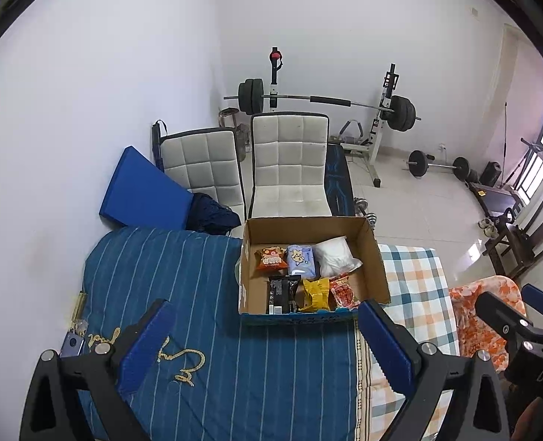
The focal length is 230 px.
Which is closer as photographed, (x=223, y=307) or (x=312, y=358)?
(x=312, y=358)

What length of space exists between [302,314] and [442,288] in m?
0.496

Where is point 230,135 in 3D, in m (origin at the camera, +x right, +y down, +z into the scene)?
(-0.182, -0.383, 0.962)

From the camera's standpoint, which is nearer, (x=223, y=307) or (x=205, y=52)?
(x=223, y=307)

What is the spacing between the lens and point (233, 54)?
64.22 inches

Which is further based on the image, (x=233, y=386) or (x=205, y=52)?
(x=205, y=52)

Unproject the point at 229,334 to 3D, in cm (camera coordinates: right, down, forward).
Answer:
(-10.0, 27.5, 49.8)

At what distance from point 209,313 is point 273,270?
206 millimetres

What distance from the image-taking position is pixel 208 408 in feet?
1.212

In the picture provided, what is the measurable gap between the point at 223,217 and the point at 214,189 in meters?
0.165

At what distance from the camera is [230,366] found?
0.445 metres

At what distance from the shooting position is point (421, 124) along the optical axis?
6.337 feet

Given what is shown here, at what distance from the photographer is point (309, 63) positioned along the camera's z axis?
165.1 cm

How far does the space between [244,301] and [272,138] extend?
0.862 m

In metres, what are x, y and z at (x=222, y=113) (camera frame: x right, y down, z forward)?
(-0.435, -0.973, 1.871)

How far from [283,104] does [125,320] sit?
80.25 inches

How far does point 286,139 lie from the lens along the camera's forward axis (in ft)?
3.678

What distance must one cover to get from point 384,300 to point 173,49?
1445 mm

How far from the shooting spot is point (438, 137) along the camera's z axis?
6.533ft

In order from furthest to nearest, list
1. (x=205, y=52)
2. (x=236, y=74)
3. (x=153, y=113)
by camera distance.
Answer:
(x=236, y=74)
(x=205, y=52)
(x=153, y=113)

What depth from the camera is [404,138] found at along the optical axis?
2098mm

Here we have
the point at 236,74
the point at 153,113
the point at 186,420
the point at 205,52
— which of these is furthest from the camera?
the point at 236,74

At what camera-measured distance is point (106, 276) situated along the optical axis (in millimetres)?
534
